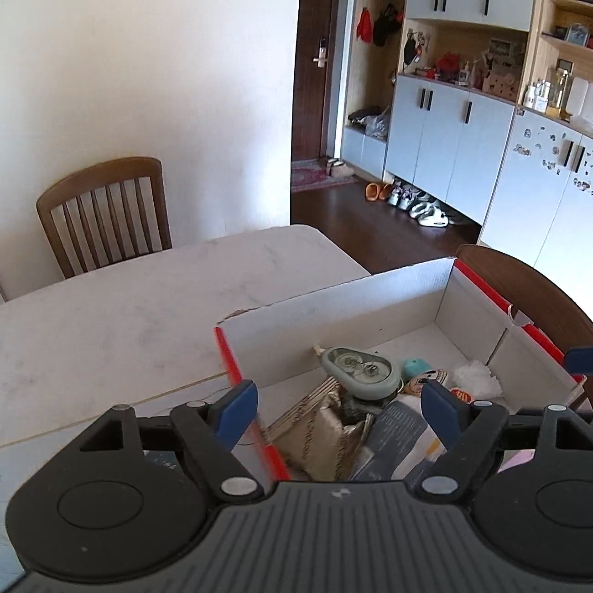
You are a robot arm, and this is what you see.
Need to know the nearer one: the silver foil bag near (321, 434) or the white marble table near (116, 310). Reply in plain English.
The silver foil bag is closer to the camera.
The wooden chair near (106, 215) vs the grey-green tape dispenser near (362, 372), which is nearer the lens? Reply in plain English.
That's the grey-green tape dispenser.
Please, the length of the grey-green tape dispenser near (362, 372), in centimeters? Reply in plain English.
I make the grey-green tape dispenser near (362, 372) about 7.7cm.
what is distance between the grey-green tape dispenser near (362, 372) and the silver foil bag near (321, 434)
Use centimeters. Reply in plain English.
Just about 7.1cm.
